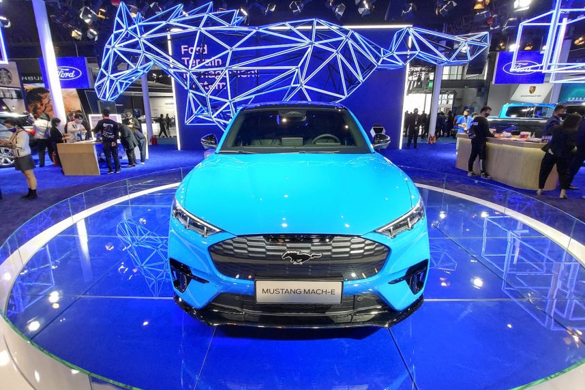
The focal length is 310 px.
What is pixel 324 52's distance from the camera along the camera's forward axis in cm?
988

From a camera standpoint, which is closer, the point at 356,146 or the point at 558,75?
the point at 356,146

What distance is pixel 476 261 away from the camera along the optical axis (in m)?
2.89

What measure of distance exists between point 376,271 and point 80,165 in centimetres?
808

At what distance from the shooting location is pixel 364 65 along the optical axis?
925 cm

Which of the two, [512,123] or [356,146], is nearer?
[356,146]

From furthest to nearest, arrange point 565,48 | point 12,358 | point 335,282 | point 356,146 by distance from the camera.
point 565,48, point 356,146, point 12,358, point 335,282

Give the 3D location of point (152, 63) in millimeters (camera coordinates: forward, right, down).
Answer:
(7481, -3302, -3111)

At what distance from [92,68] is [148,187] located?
15.6 m

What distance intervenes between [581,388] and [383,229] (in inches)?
43.9

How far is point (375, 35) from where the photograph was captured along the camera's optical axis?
10.6 m

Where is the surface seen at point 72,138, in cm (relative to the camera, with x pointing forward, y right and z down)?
(794, -550, -142)

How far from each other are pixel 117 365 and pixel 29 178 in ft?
16.8

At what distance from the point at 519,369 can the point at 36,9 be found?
12.8 metres

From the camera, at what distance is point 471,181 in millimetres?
6573

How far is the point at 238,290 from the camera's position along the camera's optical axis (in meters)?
1.51

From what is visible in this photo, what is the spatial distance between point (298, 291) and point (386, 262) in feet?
1.53

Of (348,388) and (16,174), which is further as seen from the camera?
(16,174)

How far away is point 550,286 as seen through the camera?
2.51m

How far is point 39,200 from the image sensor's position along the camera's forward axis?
17.4ft

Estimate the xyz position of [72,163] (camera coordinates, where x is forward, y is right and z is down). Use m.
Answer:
(7.43, -5.16, -0.72)

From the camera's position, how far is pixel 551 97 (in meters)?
14.4

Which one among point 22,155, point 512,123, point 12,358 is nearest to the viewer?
point 12,358
